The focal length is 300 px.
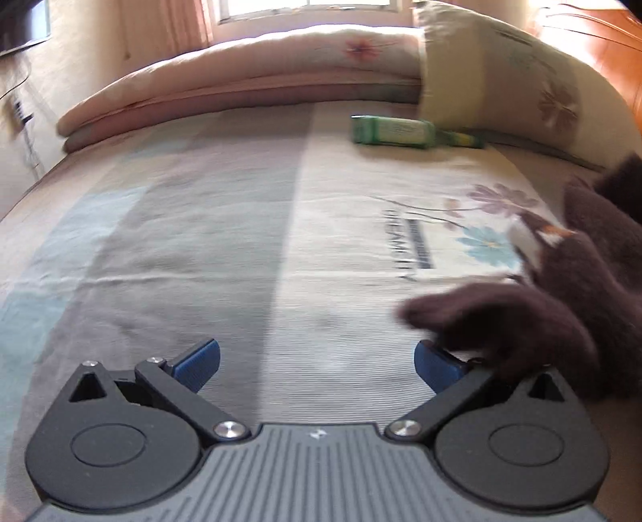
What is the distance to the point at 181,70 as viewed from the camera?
61.6 centimetres

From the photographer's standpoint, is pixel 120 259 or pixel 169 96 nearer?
pixel 120 259

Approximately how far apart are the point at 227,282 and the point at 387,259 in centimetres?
13.7

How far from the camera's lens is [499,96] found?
395 mm

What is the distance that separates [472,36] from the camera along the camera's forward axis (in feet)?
1.238

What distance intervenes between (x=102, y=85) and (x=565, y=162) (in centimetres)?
234.0

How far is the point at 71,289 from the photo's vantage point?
24.6 centimetres

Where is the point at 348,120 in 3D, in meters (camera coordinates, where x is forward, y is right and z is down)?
(0.536, 0.053, -0.288)

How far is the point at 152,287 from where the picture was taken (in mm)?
241

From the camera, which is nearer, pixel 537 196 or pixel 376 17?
pixel 537 196

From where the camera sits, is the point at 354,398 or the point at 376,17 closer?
the point at 354,398

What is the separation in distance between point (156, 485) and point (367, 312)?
18.7 cm

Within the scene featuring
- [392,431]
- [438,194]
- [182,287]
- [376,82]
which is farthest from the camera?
[376,82]

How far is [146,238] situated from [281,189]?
0.169 m

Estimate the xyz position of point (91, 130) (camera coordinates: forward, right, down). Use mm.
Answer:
(716, -786, -467)

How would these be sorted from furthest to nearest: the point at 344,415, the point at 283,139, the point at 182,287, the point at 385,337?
the point at 283,139
the point at 182,287
the point at 385,337
the point at 344,415

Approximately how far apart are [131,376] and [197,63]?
2.681 ft

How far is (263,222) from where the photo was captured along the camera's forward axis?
29.9 centimetres

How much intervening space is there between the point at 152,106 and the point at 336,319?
849 millimetres

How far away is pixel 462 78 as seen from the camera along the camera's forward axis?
1.340 feet

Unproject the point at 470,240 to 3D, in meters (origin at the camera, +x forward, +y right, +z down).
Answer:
(0.266, 0.145, -0.026)

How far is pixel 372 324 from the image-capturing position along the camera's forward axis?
0.206 m

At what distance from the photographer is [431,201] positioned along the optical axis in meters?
0.316
